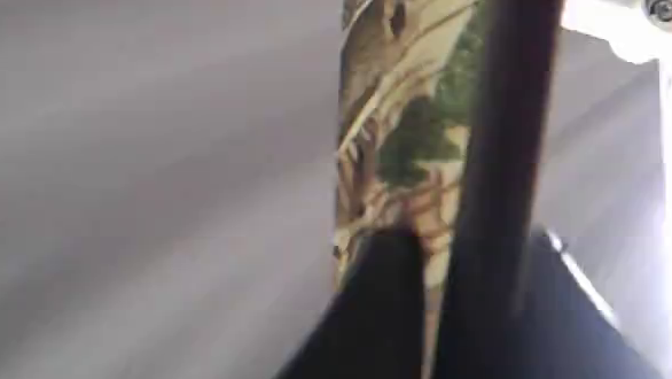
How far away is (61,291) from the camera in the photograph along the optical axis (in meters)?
1.268

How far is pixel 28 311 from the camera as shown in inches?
49.88

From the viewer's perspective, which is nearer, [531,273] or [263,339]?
[531,273]

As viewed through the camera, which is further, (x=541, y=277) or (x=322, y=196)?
(x=322, y=196)

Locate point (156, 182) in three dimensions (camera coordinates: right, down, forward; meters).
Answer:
(-0.209, -0.011, 1.249)

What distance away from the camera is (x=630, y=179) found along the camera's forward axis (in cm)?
127.9

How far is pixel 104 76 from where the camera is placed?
1.202m

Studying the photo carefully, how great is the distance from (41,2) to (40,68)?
75 mm

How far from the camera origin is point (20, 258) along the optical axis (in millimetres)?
1251

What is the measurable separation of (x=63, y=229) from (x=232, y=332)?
0.237 m

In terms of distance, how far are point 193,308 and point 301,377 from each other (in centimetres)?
123.1

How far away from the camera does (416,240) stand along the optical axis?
115 millimetres

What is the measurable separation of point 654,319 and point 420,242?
1300 millimetres

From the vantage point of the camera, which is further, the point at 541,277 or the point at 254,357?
the point at 254,357

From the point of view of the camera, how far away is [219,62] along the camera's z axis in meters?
1.214

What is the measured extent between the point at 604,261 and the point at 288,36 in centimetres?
49.1

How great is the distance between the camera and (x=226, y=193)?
126.3 centimetres

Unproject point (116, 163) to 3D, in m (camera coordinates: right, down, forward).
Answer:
(-0.253, -0.032, 1.236)

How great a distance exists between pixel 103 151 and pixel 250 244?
206 mm

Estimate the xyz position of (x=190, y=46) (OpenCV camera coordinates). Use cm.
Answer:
(-16.7, -16.5, 120.3)

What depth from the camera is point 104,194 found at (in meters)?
1.245
